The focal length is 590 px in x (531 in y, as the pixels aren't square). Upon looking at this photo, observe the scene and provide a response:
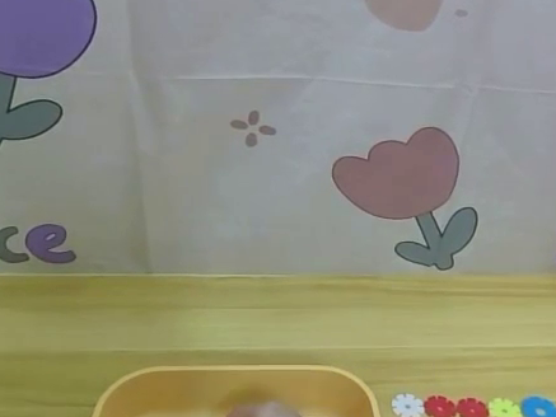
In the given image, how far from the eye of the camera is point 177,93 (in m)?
0.62

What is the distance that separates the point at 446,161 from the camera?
0.68 m

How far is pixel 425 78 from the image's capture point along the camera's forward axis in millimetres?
619

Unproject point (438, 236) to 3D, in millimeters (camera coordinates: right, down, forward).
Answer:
(205, 40, 745)

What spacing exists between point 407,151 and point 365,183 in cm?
6.4

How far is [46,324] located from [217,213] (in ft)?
0.77

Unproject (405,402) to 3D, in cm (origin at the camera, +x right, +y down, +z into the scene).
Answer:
(13.0, 21.9, 59.6)

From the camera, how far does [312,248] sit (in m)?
0.75

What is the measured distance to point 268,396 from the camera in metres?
0.56

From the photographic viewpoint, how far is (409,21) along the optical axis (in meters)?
0.58

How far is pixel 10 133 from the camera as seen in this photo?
0.63 meters

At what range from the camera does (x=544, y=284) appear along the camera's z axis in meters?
0.77

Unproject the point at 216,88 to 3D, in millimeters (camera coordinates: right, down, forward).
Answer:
(-63, -139, 619)

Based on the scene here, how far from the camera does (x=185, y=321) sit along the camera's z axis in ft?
2.25

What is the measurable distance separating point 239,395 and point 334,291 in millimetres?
223
